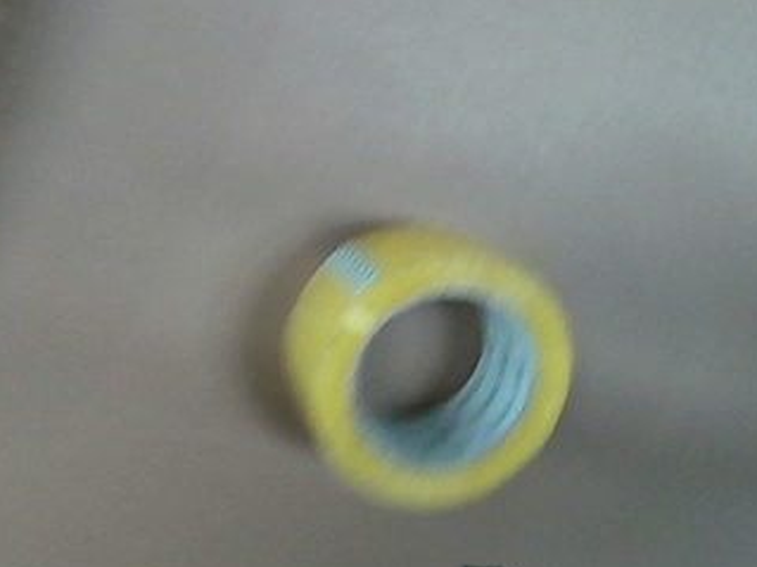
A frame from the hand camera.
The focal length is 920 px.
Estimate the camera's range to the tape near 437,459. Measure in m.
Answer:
~0.383 meters.
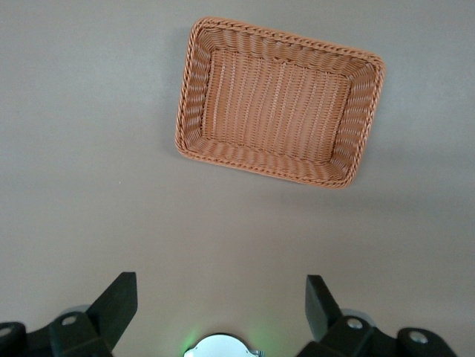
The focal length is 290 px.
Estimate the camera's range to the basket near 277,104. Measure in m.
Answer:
~0.570 meters.
